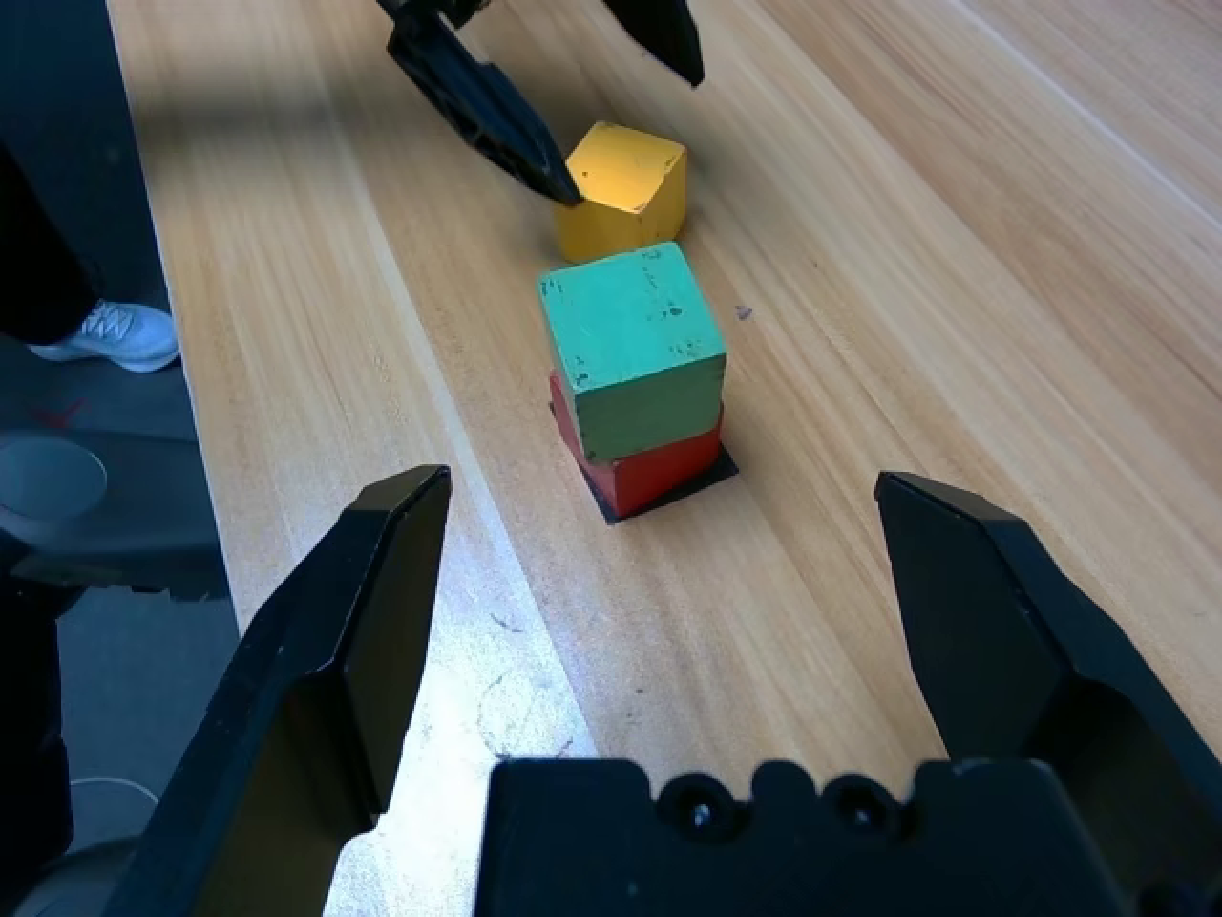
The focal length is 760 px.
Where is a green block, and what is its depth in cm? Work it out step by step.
Pixel: (638, 348)
Edge pixels: (611, 258), (666, 443)
Apparent size = sqrt((666 - 611)**2 + (443 - 258)**2) = 193 px
Actual size ~ 5.4 cm
Depth = focal length * actual size / apparent size = 760 * 5.4 / 193 = 21.3 cm
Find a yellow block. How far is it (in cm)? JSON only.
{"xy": [631, 172], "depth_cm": 27.4}
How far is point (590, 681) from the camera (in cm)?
22.5
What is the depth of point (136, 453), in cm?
43.4
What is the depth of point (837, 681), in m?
0.223
